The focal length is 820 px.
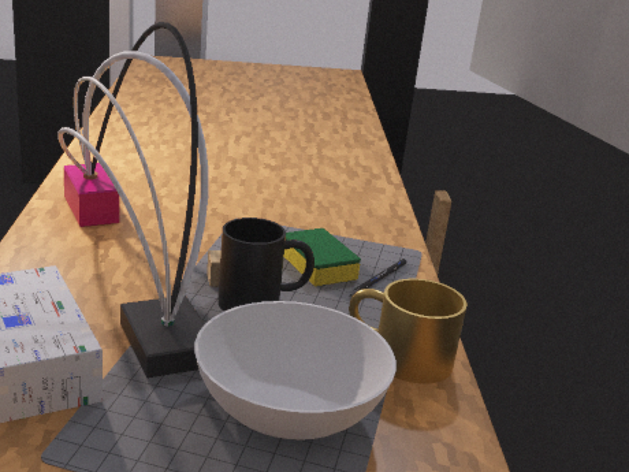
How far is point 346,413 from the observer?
680mm

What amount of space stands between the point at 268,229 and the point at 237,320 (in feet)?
0.530

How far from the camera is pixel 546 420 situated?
226.3cm

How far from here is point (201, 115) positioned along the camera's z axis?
62.80 inches

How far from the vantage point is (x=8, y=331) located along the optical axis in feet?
2.396

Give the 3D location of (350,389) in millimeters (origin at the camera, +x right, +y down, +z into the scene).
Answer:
(34, 145, 787)

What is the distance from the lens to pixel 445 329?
81.5cm

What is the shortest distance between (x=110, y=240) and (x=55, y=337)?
341 millimetres

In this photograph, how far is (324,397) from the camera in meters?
0.789

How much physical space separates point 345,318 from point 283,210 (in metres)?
0.418

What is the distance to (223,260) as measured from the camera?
902 mm

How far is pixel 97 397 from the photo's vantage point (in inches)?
29.20

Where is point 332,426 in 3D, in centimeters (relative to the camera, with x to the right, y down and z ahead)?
(1.5, 15.8, 68.7)

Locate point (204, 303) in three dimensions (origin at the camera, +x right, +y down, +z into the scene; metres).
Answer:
(-0.126, 0.077, 0.935)

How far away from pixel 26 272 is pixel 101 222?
26.5 centimetres

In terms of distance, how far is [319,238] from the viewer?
1.055m
